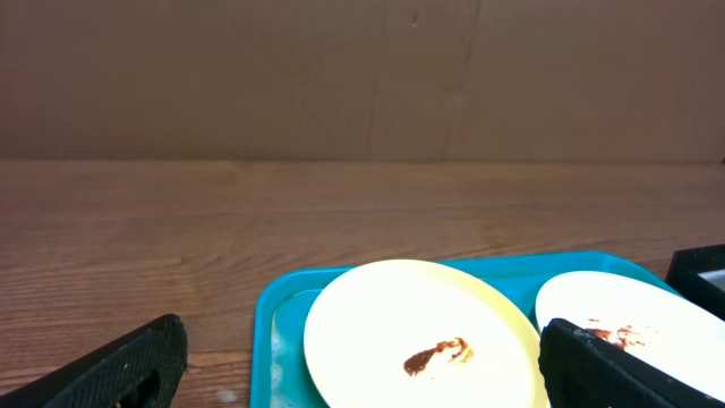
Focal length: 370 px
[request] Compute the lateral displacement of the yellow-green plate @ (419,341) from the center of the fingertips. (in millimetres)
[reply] Around 46 millimetres to the right.
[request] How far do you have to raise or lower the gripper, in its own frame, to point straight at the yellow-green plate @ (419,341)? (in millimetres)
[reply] It's 158 millimetres down.
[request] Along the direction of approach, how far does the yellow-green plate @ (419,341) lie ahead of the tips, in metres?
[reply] Roughly 0.15 metres ahead of the tips.
